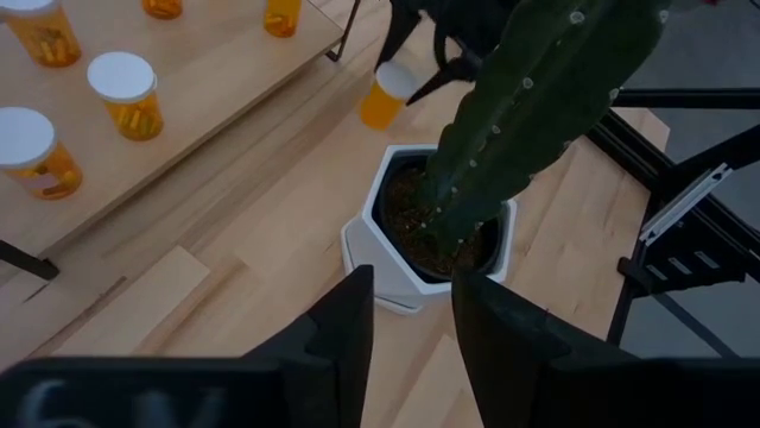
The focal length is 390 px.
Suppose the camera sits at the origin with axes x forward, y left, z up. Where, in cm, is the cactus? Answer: [15.9, -8.1, 7.2]
